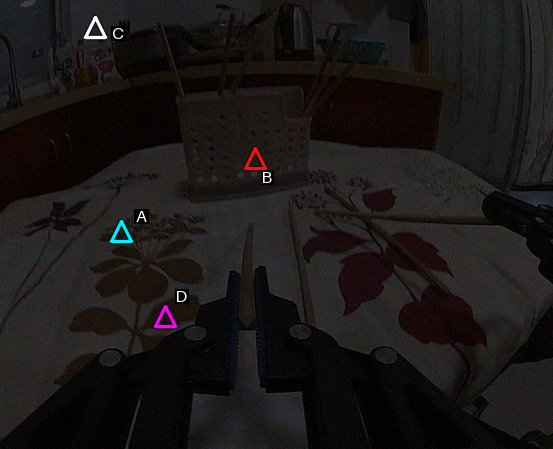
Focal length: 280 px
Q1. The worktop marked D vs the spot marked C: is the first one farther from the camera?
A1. No.

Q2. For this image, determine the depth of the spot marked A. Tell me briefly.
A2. Approximately 31.1 centimeters.

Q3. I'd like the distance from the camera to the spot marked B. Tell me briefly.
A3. Maybe 36.9 centimeters.

